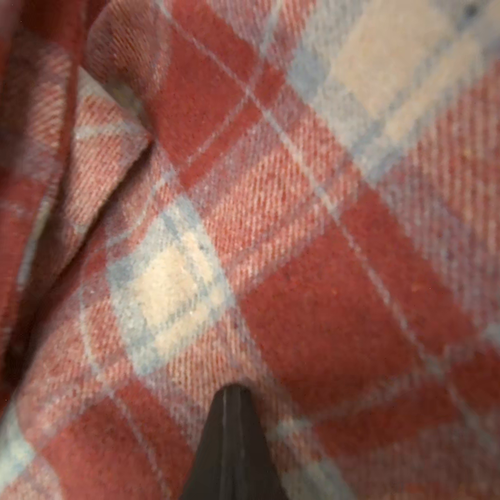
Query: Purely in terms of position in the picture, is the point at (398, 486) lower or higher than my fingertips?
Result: lower
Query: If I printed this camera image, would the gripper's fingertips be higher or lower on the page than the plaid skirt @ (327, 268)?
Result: lower
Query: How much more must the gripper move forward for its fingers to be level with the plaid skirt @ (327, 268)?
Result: ~0.007 m
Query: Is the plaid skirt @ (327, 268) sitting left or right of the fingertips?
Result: right
